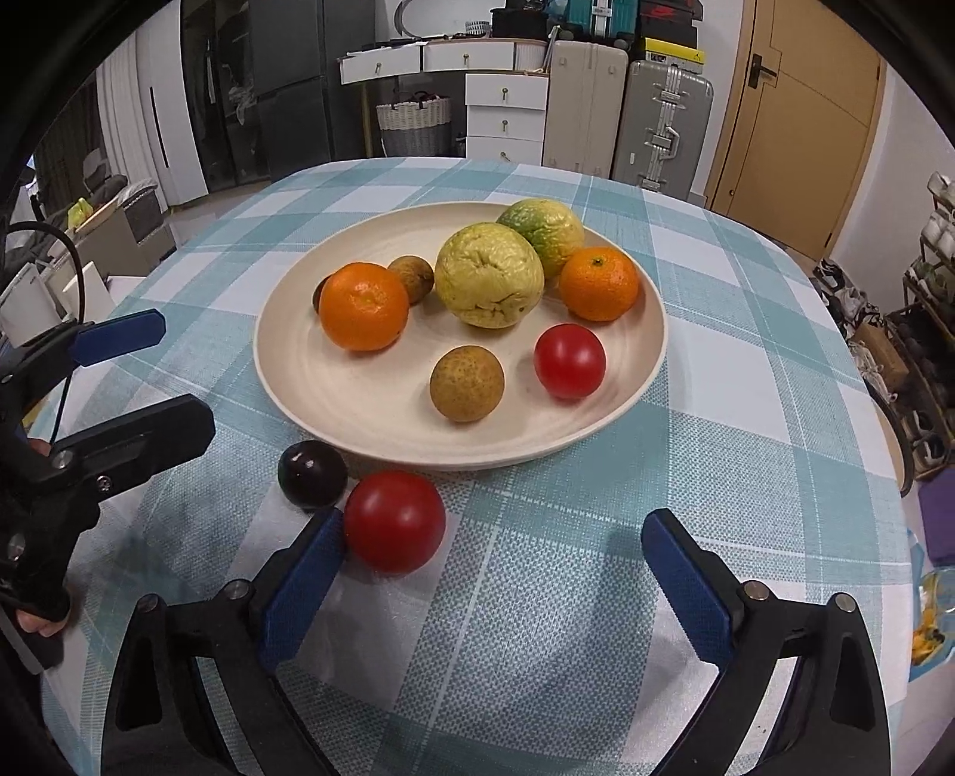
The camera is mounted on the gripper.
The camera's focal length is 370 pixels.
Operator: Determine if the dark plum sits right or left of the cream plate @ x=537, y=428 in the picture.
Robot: Left.
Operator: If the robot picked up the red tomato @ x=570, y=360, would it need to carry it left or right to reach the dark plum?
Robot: Left.
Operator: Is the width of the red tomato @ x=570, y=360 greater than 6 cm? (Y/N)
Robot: N.
